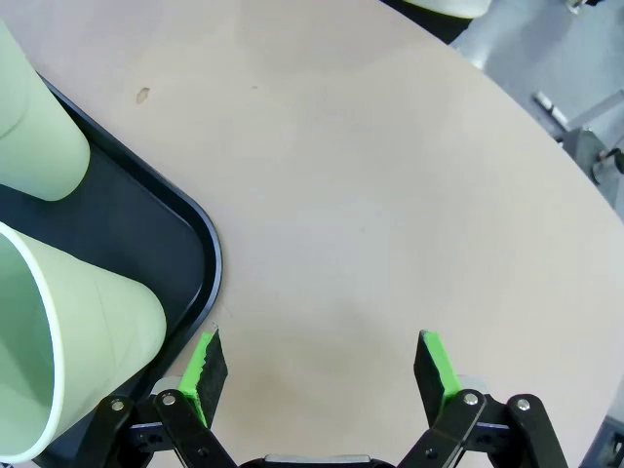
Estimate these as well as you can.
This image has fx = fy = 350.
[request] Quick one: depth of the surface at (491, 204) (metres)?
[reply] approximately 0.286 metres
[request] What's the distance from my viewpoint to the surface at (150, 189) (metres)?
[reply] approximately 0.242 metres
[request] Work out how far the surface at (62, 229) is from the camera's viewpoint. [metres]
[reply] approximately 0.230 metres
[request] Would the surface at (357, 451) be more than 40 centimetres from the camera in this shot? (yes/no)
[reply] no
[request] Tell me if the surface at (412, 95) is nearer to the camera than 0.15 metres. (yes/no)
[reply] no
